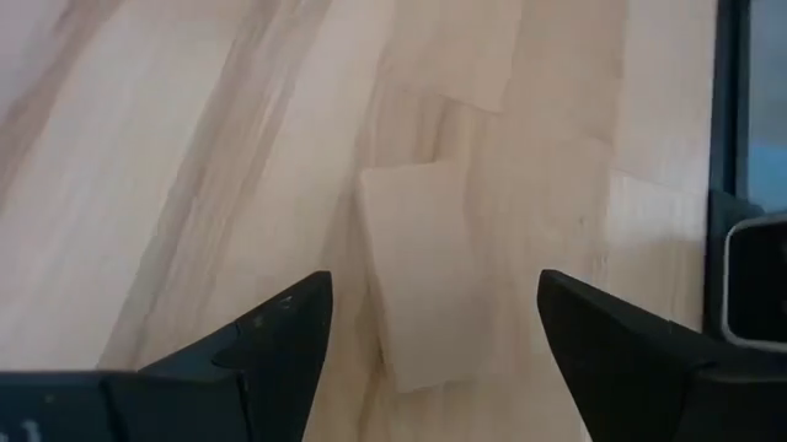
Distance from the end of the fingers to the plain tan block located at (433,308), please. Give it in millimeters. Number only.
5

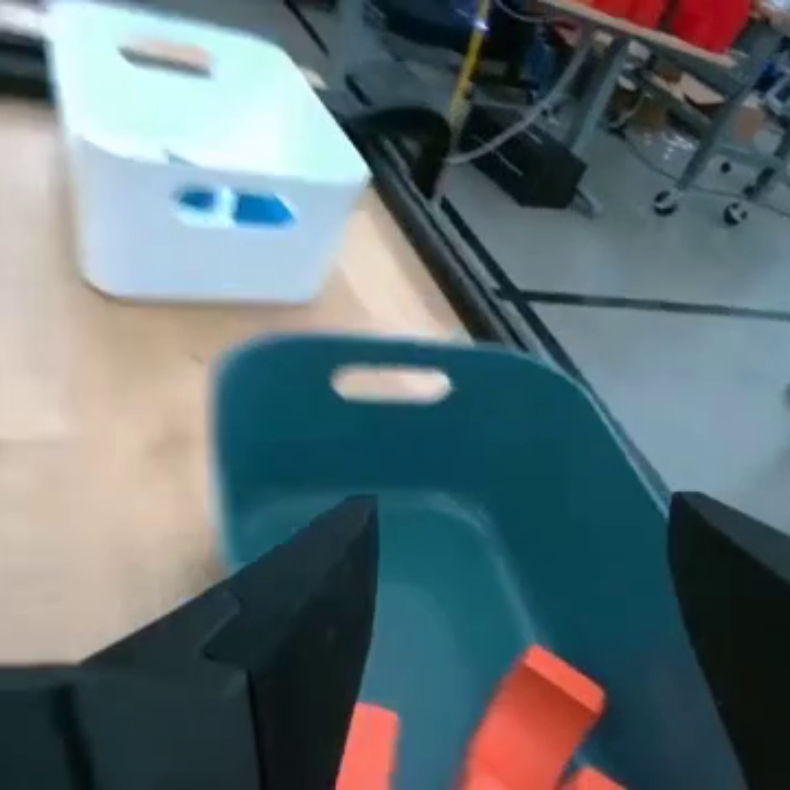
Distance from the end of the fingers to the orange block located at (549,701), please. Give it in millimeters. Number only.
147

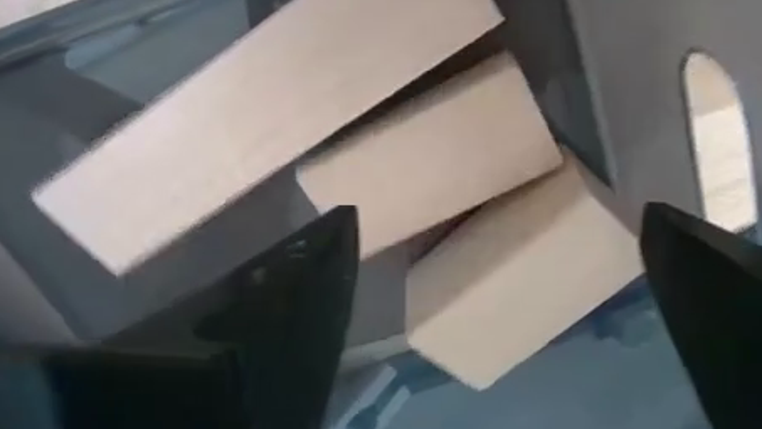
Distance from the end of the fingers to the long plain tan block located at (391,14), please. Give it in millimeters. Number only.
54

